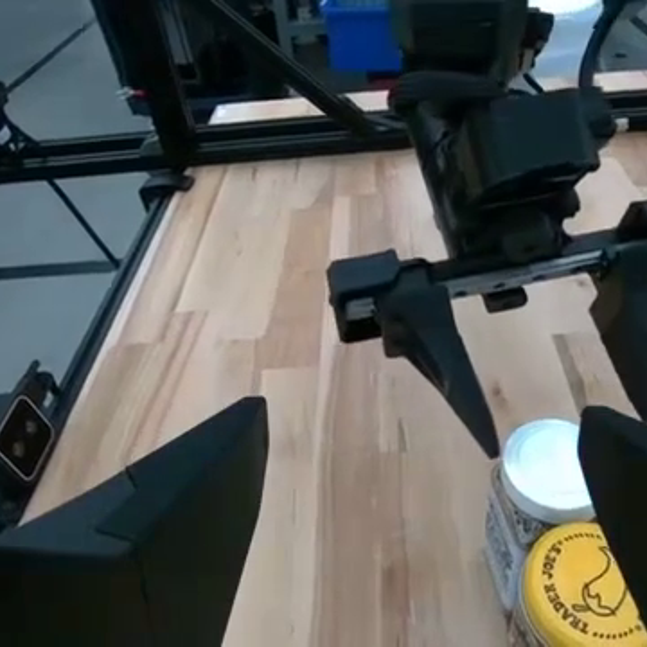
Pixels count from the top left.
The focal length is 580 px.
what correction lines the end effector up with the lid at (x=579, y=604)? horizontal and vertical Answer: Adjust 0.060m right and 0.102m down.
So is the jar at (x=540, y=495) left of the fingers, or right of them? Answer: My answer: right.
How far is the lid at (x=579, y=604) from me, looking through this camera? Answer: 0.197m.
